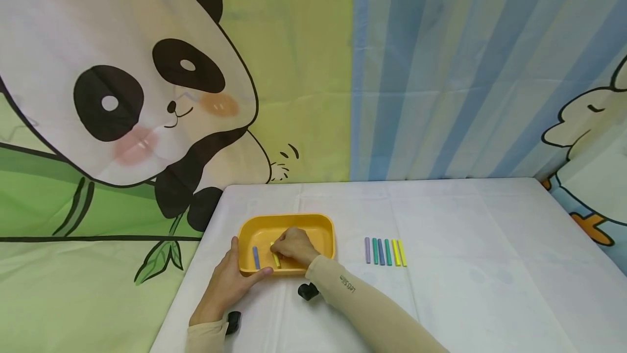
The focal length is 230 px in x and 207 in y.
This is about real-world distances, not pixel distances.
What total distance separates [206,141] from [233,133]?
76mm

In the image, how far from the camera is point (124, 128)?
0.458 metres

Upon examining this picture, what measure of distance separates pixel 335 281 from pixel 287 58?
0.480 metres

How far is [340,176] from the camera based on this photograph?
2.472 ft

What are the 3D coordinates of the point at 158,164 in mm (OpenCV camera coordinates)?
(-361, -32, 527)

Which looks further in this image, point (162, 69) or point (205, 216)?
point (205, 216)

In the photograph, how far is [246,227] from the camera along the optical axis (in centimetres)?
61.8

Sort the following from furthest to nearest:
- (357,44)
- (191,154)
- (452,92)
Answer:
(191,154) > (452,92) > (357,44)

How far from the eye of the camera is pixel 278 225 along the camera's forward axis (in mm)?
625

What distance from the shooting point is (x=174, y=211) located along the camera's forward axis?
565mm

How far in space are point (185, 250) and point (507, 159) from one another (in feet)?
3.120

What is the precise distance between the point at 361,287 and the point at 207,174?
0.571 metres

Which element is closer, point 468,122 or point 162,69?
point 162,69

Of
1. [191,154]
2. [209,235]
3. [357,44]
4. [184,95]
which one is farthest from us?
[209,235]

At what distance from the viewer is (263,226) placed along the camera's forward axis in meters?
0.624

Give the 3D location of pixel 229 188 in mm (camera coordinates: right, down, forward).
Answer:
(-305, 45, 810)

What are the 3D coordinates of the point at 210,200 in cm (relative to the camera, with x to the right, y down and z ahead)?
(-33.1, 8.2, 72.3)

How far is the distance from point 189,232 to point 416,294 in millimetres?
587

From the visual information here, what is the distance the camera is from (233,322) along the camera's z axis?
475 mm

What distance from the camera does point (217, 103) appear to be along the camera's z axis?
56.7 cm

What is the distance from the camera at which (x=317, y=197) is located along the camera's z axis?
73.9cm

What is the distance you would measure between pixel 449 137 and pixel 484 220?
0.265 meters

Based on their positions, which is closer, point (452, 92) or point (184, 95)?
point (452, 92)
